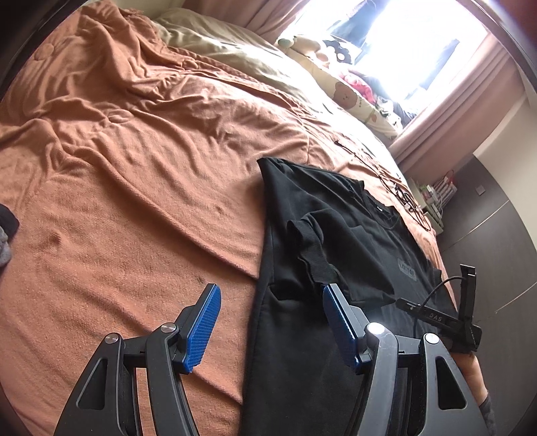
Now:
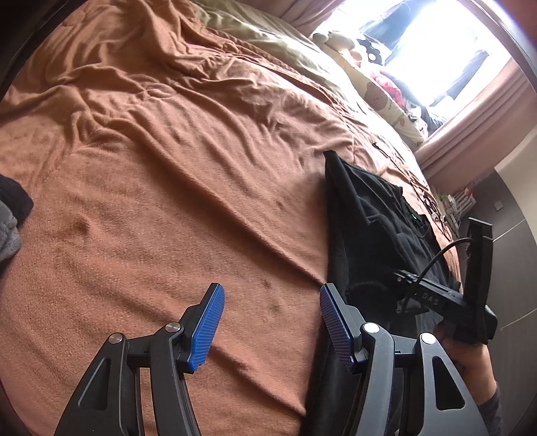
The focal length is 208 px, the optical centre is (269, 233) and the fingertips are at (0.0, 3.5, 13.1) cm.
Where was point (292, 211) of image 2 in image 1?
[232, 214]
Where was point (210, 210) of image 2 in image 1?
[153, 219]
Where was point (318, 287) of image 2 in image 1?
[254, 282]
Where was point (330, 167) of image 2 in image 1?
[262, 170]
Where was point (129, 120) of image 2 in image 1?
[91, 147]
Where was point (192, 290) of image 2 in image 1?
[135, 285]
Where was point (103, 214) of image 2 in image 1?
[70, 228]
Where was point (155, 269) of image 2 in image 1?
[108, 269]
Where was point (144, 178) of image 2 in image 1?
[102, 197]
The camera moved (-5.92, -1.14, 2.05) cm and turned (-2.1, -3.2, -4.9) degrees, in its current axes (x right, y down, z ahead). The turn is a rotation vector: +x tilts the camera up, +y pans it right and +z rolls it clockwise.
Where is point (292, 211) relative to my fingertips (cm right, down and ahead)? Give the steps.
Same point in image 1: (232, 214)
Lens distortion: small
Without the rotation = (232, 214) rotated by (2.1, 3.2, 4.9) degrees = (246, 204)
Disparity in x = 246 - 292 = -46 px
Pixels from centre = 246 - 269 = -23 px
Depth = (focal length × move right - pixels from centre × move ahead) / disparity = (208 × (-5.92) - (-23) × 2.05) / (-46) = (-1231.36 - (-47.15)) / (-46) = -1184.21 / (-46) = 25.7 cm
Right of the camera = (x - centre x) × depth / focal length = (292 - 269) × 25.7 / 208 = 2.8 cm
Down from the camera = (y - centre y) × depth / focal length = (211 - 233) × 25.7 / 208 = -2.7 cm
From the fingertips = (right, down, depth) - fingertips = (2.8, -2.7, 25.7) - (0.0, 3.5, 13.1) = (2.8, -6.2, 12.6) cm
Would closing now pinch that exact spot? no
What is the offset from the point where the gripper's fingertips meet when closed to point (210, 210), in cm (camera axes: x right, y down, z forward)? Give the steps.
Same point in image 1: (153, 219)
Lens distortion: too large to triangulate
Depth by eye ≈ 18.7 cm
Right of the camera ≈ -5.5 cm
Down from the camera ≈ -2.2 cm
From the fingertips = (right, down, depth) - fingertips = (-5.5, -2.2, 18.7) - (0.0, 3.5, 13.1) = (-5.5, -5.7, 5.6) cm
Would closing now pinch that exact spot? no
